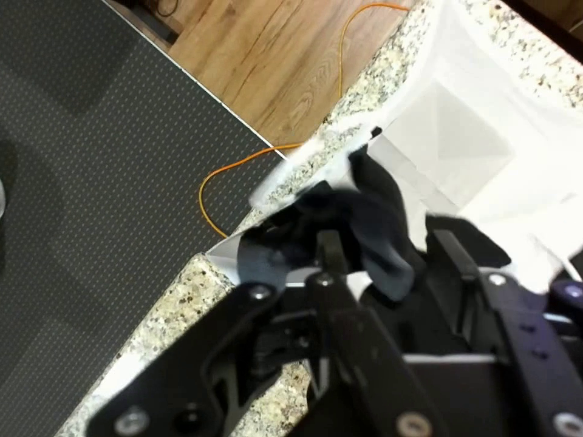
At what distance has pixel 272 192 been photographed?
0.637 meters

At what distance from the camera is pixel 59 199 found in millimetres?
1751

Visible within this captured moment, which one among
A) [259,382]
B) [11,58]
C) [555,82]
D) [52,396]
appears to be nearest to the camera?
[259,382]

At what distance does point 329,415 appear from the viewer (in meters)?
0.082

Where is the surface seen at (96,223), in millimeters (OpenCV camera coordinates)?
(-740, 18, 1723)

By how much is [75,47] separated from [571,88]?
1.638 metres

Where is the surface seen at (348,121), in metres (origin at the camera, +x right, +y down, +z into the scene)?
(0.078, -0.132, 0.600)

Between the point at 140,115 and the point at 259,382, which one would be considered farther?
the point at 140,115

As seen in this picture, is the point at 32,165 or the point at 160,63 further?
the point at 32,165

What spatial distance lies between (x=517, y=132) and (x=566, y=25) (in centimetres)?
96.1

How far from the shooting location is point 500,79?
53.5 cm

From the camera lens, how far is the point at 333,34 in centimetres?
142.1

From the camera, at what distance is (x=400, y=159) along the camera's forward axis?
0.557 metres

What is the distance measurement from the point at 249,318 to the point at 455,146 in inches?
19.56

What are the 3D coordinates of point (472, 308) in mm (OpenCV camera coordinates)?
(54, 27, 132)

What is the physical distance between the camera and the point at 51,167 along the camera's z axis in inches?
68.41

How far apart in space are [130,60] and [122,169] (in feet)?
1.267

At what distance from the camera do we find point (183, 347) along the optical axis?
0.099m

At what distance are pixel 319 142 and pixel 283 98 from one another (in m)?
0.934

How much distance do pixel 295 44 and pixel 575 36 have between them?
32.17 inches

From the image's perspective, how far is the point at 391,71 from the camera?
57.5cm

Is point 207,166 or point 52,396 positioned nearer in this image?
point 207,166

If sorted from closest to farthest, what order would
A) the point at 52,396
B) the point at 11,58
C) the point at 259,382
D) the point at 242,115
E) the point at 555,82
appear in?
1. the point at 259,382
2. the point at 555,82
3. the point at 242,115
4. the point at 11,58
5. the point at 52,396
